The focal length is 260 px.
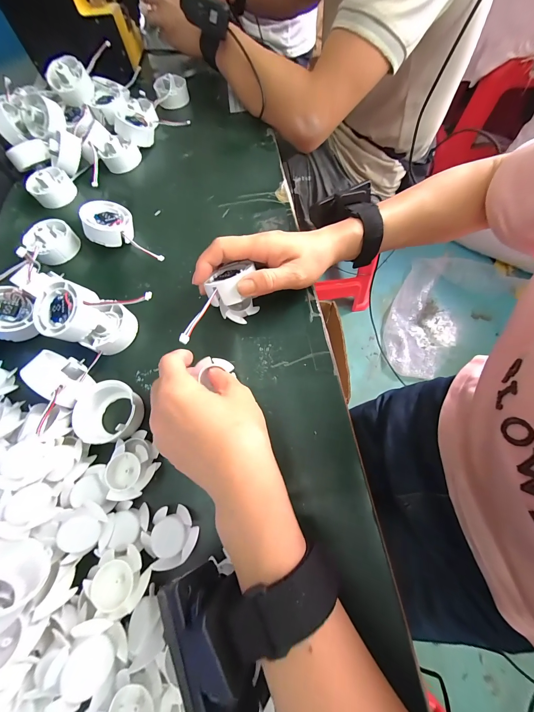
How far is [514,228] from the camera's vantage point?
245 mm

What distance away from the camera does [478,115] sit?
1108 millimetres

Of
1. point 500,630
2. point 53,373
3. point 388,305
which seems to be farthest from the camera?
point 388,305

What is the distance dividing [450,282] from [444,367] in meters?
0.370

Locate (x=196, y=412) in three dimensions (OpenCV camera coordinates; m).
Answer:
(-0.045, 0.035, 0.166)

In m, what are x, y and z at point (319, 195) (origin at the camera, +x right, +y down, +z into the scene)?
(0.127, -0.390, 0.640)

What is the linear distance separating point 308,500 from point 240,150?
0.477 m

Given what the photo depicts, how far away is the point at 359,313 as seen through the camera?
43.47 inches

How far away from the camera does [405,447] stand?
0.381 m

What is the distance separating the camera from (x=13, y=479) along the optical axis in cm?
19.9

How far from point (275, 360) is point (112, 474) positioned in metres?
0.174

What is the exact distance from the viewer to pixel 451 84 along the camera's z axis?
0.473m

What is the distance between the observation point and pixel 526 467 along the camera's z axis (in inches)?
7.79

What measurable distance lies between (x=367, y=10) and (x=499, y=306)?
111.3cm

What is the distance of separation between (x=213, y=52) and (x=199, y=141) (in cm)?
12.5

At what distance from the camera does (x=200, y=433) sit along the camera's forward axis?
0.543 feet

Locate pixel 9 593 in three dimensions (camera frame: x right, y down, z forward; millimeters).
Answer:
(-181, 167, 185)

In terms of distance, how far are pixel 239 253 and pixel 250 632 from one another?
0.252 m

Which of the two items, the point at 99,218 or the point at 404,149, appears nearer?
the point at 99,218

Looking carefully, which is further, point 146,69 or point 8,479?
point 146,69

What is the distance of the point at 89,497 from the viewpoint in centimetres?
20.8

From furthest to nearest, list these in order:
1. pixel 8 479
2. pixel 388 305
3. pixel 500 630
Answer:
pixel 388 305 > pixel 500 630 > pixel 8 479
